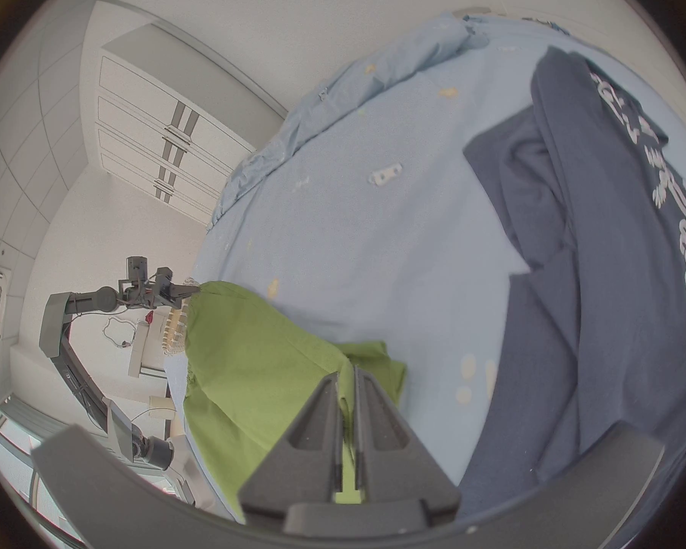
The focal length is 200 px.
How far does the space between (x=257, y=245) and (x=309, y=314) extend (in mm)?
273

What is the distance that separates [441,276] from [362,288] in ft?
0.251

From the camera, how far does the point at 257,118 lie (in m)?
1.148

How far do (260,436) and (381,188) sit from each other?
1.094 feet

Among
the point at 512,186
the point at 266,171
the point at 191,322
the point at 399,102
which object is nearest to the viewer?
the point at 512,186

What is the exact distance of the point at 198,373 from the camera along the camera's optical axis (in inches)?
10.93

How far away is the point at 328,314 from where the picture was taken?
0.210 meters

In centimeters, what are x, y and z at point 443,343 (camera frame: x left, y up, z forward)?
(-7.3, -5.0, 13.0)

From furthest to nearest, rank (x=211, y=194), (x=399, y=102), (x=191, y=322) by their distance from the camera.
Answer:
(x=211, y=194) → (x=191, y=322) → (x=399, y=102)

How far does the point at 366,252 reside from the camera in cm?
21.0

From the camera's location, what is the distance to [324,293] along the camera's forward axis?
227 mm

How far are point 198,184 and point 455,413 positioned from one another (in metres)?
2.177

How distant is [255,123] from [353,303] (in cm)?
160.0

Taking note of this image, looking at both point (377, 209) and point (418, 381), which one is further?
point (377, 209)

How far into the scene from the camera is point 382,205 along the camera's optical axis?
0.727ft

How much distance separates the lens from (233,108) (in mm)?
997

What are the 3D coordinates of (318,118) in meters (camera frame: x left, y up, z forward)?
(0.069, 0.445, 0.469)

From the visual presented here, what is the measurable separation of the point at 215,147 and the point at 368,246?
1.578 meters

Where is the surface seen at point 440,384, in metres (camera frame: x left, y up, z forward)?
(-0.069, -0.077, 0.120)

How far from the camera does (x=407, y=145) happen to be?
0.770 ft

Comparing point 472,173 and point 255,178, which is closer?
point 472,173

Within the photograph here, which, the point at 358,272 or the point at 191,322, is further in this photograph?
the point at 191,322

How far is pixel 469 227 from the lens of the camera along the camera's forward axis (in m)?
0.148
